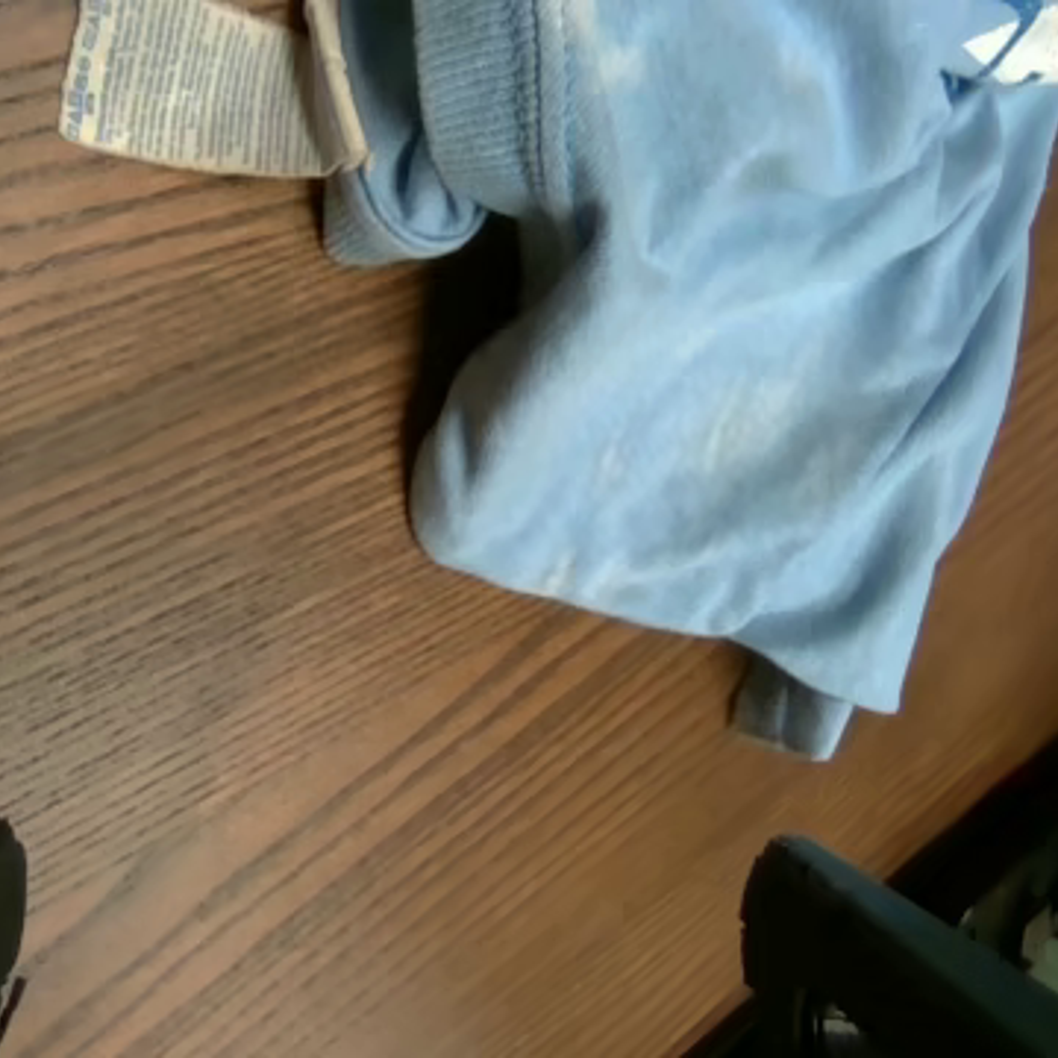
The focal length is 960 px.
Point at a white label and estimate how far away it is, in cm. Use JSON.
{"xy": [201, 89], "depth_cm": 15.2}
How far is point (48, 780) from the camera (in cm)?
17.8
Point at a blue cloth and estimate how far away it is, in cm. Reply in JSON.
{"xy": [703, 454], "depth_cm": 22.4}
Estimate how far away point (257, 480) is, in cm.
18.0
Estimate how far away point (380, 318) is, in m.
0.183
